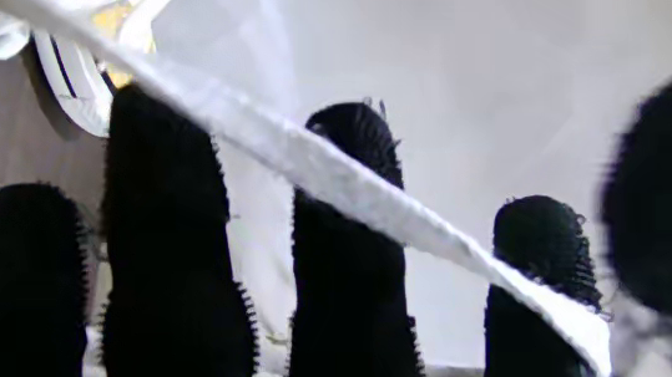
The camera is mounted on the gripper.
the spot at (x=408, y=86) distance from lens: 54.5 centimetres
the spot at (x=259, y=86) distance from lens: 53.6 centimetres
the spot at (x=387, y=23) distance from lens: 54.6 centimetres
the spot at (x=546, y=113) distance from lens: 55.9 centimetres
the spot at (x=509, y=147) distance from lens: 55.0 centimetres
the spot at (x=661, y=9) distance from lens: 57.5 centimetres
